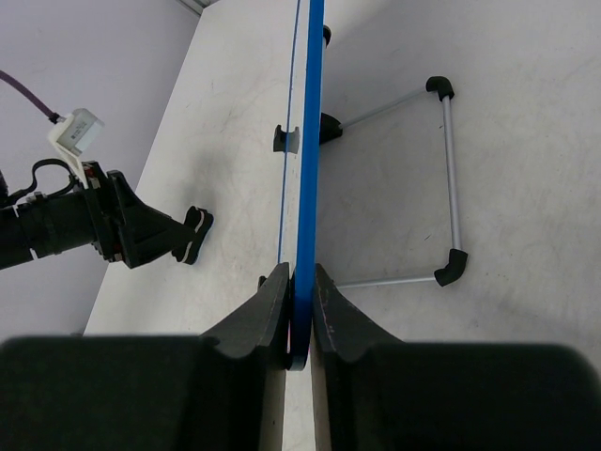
**Question:** What distance is the spot at (378, 219) from the camera at (centimetres)?
**Answer:** 28.8 centimeters

**Question:** What distance is the spot at (568, 159) from the camera at (centimetres)?
**Answer:** 20.7 centimeters

**Question:** What distance is the spot at (135, 52) from the camera at (centimetres)?
**Answer:** 69.1 centimeters

**Question:** What distance is the spot at (564, 408) from the camera at (centimetres)?
**Answer:** 3.1 centimeters

**Question:** What distance is the spot at (84, 14) from the camera at (centimetres)?
**Answer:** 62.9 centimeters

**Question:** What distance is the spot at (575, 200) from the camera at (centimetres)?
**Answer:** 19.9 centimeters

